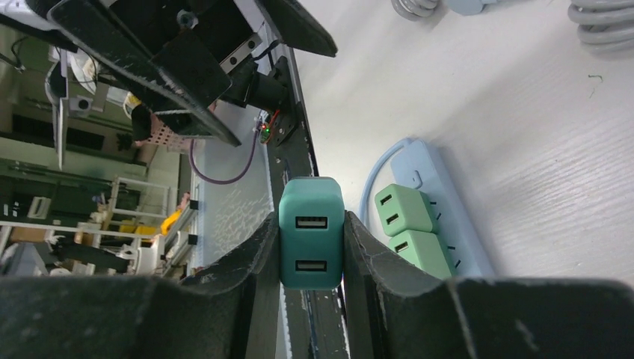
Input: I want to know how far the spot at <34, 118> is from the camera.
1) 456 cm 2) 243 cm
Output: 1
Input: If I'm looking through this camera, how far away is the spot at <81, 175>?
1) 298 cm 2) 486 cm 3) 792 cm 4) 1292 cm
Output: 2
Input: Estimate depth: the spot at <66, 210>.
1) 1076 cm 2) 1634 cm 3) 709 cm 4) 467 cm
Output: 4
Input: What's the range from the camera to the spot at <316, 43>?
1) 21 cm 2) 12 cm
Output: 1
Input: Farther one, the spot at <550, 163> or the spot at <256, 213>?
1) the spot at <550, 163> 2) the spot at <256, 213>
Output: 2
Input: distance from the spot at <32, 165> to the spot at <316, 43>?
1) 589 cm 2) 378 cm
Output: 1
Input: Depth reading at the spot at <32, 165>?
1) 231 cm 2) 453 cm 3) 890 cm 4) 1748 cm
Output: 2
